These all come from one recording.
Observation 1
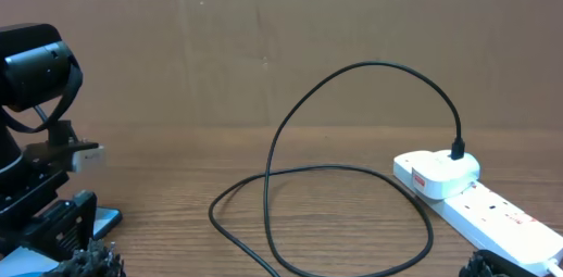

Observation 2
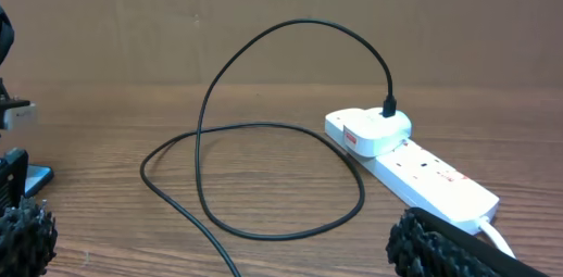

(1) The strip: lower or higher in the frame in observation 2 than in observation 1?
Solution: higher
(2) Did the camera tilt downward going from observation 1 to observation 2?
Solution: yes
